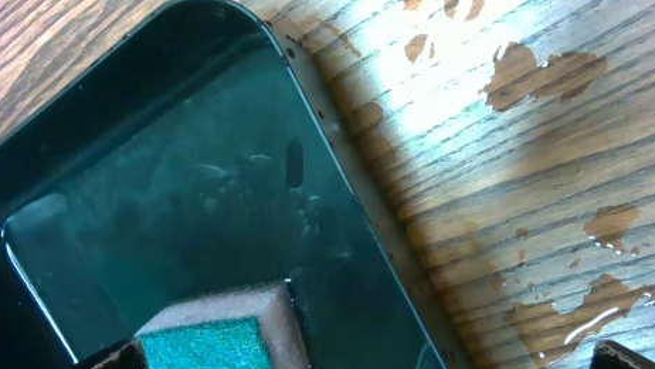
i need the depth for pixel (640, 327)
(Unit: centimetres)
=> 13.5
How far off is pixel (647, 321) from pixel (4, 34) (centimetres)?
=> 26.2
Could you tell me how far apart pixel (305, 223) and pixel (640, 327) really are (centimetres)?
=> 11.5
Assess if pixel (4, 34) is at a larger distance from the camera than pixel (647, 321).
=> Yes.
